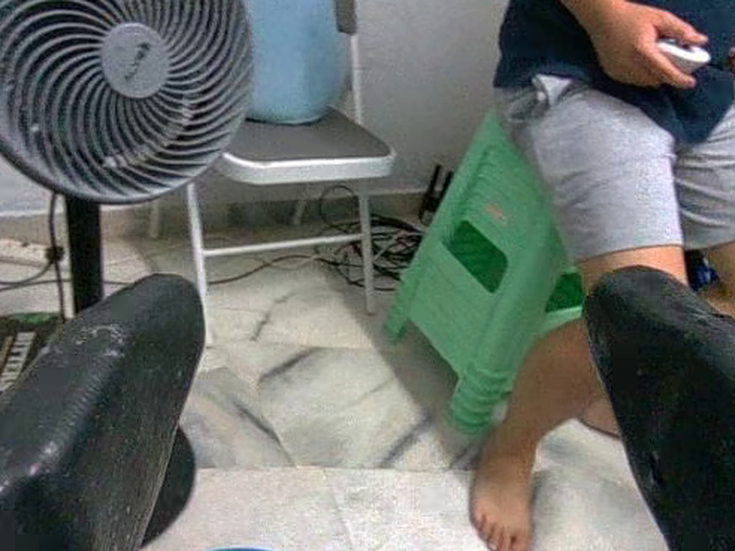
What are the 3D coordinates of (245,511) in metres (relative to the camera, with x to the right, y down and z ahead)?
(-0.186, 0.359, 0.918)

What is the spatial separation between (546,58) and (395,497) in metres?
0.72

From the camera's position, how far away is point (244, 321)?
125.2 cm

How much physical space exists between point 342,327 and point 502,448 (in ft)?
1.45

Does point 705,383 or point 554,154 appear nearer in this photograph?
point 705,383

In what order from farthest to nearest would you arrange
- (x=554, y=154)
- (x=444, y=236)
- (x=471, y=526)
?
(x=444, y=236)
(x=471, y=526)
(x=554, y=154)

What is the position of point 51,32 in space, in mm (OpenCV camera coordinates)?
(-249, -192, 468)

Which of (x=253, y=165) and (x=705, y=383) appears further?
(x=253, y=165)

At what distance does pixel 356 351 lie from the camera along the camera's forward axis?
1.26 meters

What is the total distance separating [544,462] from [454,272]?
0.40 meters

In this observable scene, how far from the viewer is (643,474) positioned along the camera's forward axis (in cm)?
8.5

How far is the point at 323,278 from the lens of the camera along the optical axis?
1437 millimetres

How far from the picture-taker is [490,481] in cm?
101.9

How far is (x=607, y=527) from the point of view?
106.6 cm

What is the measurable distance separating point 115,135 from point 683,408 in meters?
0.55

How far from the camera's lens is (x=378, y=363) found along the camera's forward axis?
124.8cm

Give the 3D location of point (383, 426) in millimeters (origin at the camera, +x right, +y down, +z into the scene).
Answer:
(28, 278, 1119)

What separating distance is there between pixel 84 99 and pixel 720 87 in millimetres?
867

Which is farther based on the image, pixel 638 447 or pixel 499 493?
pixel 499 493

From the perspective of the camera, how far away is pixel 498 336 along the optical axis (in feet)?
3.52

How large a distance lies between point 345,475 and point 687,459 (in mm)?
991

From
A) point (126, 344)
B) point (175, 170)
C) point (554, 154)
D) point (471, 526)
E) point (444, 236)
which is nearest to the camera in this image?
point (126, 344)

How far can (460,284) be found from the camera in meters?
1.15
